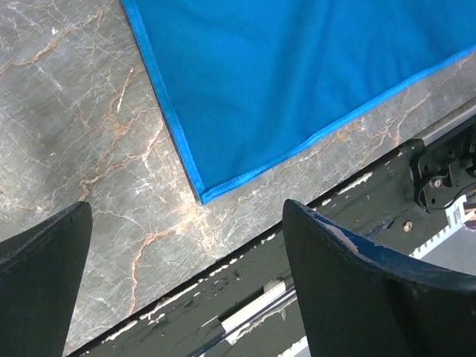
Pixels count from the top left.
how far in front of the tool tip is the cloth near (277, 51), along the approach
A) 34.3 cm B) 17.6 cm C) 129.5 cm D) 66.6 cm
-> B
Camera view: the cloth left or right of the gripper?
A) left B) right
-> B
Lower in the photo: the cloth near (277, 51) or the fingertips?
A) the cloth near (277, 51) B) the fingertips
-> B
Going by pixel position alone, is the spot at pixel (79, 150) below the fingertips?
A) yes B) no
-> B
